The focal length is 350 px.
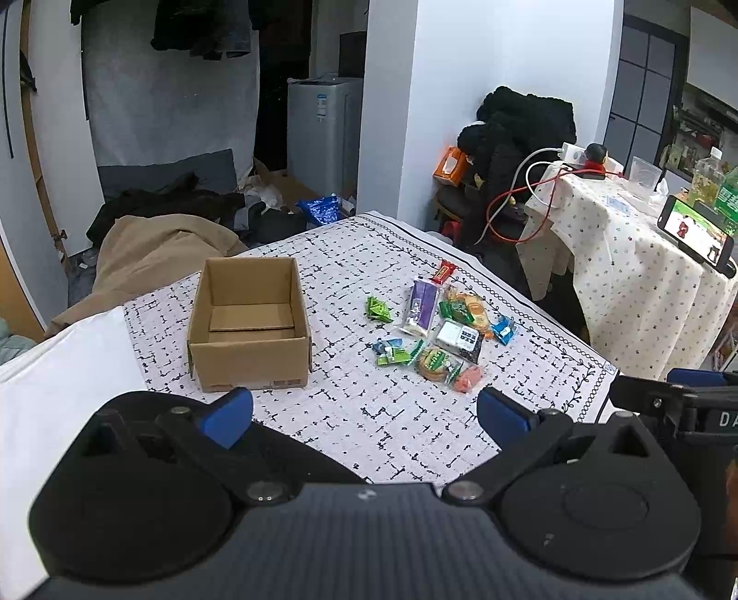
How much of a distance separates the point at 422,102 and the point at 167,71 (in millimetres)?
1450

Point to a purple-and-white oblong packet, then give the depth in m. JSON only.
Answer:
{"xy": [421, 307], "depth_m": 0.569}

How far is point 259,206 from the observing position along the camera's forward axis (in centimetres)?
166.2

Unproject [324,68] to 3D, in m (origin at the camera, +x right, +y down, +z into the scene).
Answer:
(-0.260, -1.570, 1.856)

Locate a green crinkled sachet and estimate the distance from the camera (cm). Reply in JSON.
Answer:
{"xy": [378, 310], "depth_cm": 57.5}

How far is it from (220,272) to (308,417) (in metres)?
0.28

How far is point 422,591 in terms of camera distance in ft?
0.12

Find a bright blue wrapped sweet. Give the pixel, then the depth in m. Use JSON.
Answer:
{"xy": [504, 330], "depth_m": 0.570}

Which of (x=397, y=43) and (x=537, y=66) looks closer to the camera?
(x=397, y=43)

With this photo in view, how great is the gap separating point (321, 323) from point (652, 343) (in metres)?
0.64

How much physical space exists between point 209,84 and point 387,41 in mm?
1242

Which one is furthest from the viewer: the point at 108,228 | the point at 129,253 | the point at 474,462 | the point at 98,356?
the point at 108,228

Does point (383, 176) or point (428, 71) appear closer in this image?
point (428, 71)

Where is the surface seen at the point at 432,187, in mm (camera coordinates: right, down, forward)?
(272, -473, 1277)

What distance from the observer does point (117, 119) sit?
1296mm

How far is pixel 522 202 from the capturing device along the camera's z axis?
3.265 ft

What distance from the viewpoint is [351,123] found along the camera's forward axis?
4.876 feet

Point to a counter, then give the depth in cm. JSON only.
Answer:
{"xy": [351, 434], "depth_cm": 42.5}

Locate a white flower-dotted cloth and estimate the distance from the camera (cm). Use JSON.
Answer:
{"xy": [646, 259], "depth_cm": 44.7}

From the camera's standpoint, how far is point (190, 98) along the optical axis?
1525 millimetres

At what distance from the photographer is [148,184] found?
5.182 feet

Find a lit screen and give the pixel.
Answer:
(697, 231)

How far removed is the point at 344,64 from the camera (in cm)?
165.7
